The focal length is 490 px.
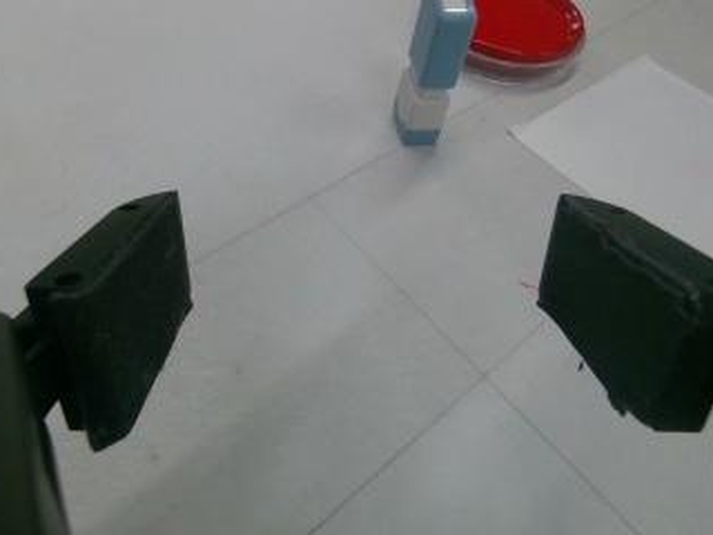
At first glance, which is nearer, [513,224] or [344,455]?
[344,455]

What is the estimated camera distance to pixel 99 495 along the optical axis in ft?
0.418

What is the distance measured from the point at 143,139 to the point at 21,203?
0.173 feet

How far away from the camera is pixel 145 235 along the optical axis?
0.086 m

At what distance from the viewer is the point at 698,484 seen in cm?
14.9

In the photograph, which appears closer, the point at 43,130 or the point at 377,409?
the point at 377,409

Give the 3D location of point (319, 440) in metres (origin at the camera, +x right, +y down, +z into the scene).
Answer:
(-0.011, 0.051, 0.143)

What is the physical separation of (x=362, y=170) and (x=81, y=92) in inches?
5.13

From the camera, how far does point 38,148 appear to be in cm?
18.9

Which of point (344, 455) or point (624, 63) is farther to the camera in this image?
point (624, 63)

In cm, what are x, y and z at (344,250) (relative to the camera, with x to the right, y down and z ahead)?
(-0.5, -0.6, 17.9)

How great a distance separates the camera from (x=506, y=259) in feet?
0.606

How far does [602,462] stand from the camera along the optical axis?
149 millimetres

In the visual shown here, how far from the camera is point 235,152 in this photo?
19.8cm

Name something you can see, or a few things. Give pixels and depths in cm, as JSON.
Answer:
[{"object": "block", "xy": [435, 67], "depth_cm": 18.0}, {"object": "red dish", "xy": [529, 34], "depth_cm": 24.4}]

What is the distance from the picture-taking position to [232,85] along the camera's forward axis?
0.723ft

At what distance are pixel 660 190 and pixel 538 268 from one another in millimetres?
76

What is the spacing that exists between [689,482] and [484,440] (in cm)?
6.3
